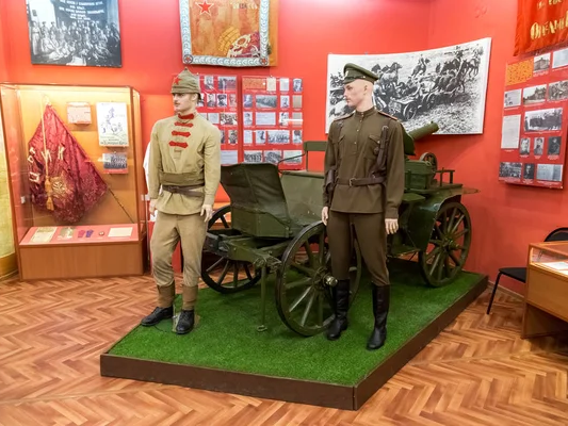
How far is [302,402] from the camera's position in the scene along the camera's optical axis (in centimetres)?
270

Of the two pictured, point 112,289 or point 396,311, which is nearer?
point 396,311

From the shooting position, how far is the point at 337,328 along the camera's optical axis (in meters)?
3.25

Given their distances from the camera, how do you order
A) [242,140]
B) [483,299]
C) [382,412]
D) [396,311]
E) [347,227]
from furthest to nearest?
1. [242,140]
2. [483,299]
3. [396,311]
4. [347,227]
5. [382,412]

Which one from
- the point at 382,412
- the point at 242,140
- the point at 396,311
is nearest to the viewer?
the point at 382,412

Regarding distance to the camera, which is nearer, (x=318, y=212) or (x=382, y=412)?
(x=382, y=412)

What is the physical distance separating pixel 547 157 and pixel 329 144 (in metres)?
2.23

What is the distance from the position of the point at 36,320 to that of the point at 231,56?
353 centimetres

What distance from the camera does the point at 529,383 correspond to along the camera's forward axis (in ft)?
9.72

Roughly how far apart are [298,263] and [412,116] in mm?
3103

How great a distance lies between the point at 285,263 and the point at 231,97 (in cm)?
311

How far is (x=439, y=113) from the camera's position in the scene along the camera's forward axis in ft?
17.3

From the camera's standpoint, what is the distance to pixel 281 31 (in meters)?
5.54

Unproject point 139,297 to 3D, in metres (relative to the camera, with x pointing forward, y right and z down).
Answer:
(4.41, -1.42, 0.83)

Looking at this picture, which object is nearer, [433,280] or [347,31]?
[433,280]

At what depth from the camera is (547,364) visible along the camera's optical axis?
3222 millimetres

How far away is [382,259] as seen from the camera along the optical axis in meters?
3.05

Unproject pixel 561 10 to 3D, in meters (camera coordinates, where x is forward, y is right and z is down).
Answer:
(3.84, 2.35, -1.72)

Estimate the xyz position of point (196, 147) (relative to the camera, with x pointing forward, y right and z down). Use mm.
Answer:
(3127, -605, -454)

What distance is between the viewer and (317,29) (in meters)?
5.60

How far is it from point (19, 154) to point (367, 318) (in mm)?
4121

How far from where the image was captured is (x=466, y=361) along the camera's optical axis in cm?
325

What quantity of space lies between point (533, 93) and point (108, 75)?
451 centimetres
